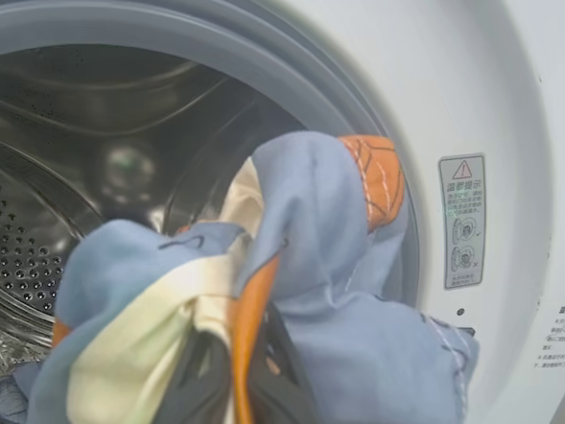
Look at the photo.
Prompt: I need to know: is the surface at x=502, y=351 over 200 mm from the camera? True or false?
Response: true

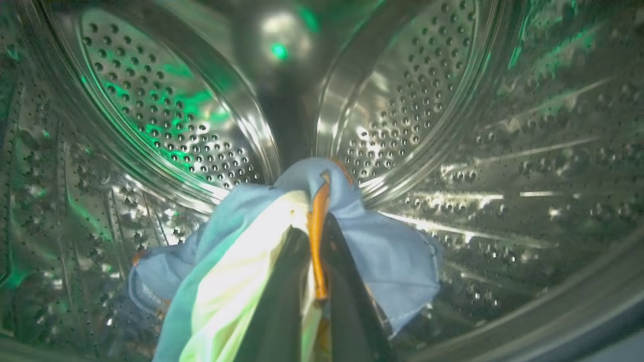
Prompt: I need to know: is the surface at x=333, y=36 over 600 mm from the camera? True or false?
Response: false

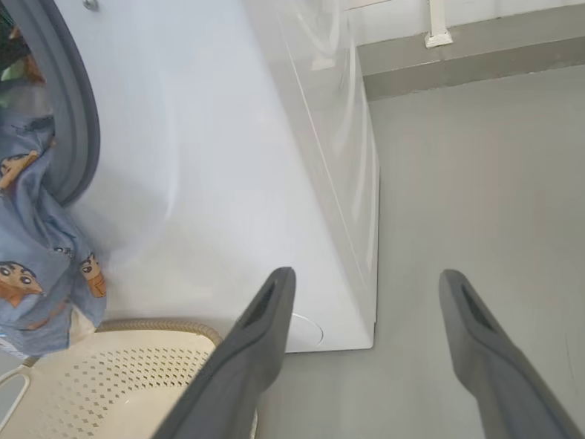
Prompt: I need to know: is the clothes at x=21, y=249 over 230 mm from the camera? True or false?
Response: true

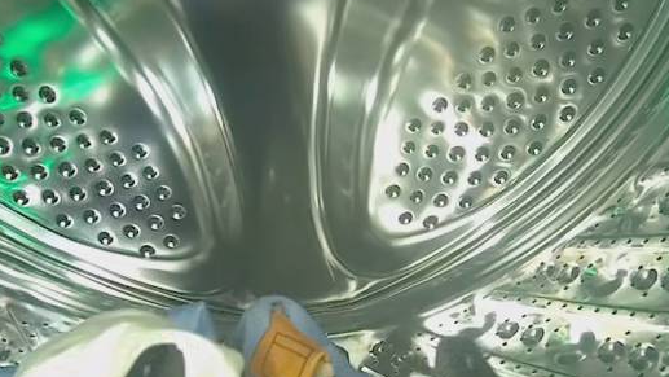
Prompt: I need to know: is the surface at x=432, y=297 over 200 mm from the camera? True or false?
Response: true

